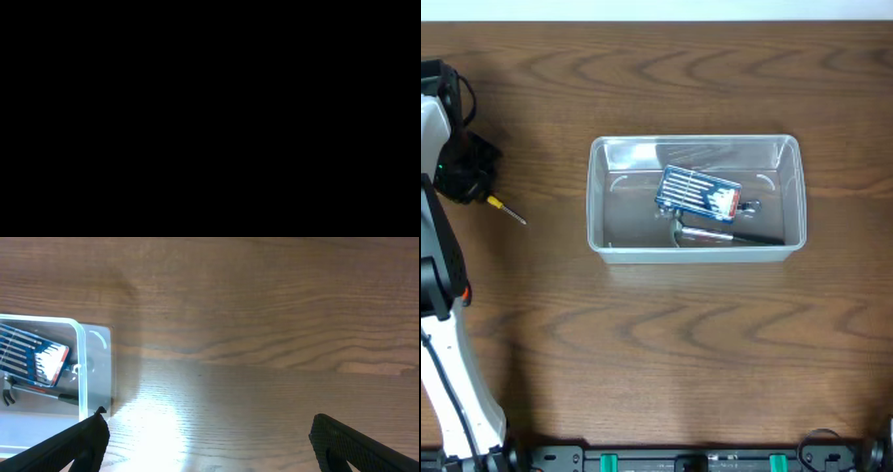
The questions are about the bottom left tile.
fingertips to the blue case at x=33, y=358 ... 37.9 cm
